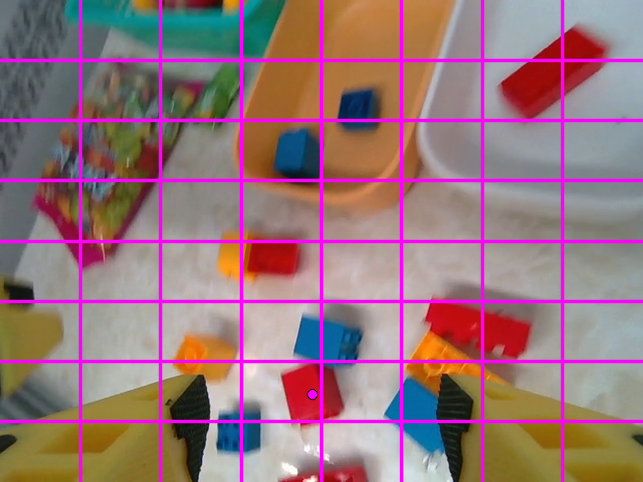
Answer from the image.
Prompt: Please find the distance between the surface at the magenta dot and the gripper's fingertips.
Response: 8.4 inches

